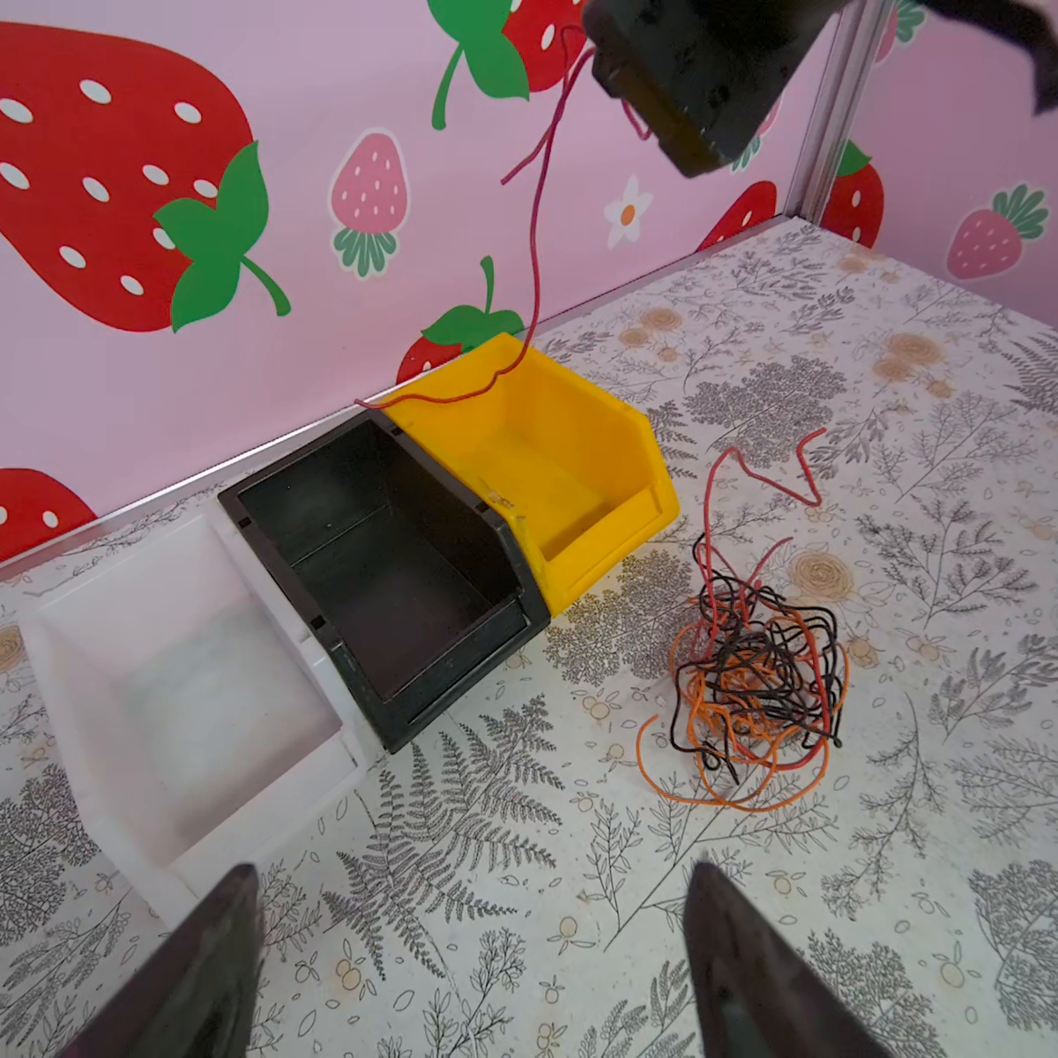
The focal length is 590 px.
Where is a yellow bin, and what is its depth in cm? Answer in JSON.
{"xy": [617, 521], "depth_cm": 38.3}
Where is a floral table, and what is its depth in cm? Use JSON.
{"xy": [1028, 823], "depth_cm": 29.9}
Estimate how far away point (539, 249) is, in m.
0.581
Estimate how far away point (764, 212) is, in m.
0.721
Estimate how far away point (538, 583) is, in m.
0.353
